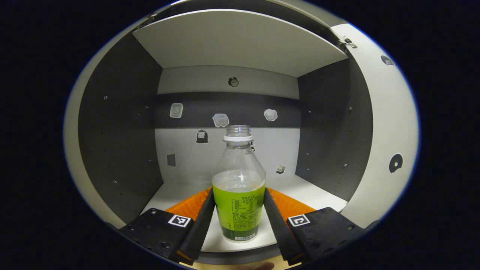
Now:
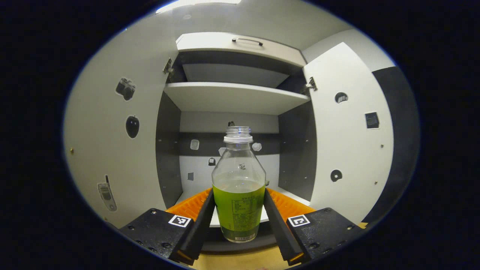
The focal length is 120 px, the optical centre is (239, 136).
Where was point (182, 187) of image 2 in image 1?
[161, 177]
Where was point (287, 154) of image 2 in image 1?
[310, 129]
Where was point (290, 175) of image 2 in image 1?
[316, 160]
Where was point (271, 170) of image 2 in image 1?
[286, 151]
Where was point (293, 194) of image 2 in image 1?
[318, 187]
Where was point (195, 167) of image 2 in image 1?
[178, 146]
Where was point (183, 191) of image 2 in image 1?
[163, 182]
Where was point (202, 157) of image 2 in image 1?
[188, 130]
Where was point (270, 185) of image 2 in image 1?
[285, 173]
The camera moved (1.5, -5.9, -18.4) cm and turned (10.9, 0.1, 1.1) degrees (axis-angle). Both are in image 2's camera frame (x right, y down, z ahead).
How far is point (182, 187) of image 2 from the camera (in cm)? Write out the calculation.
Match in image 1: (161, 177)
Lens distortion: too large to triangulate
Depth ≈ 45.4 cm
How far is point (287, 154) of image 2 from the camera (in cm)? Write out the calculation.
Match in image 1: (310, 129)
Lens distortion: too large to triangulate
Depth ≈ 51.6 cm
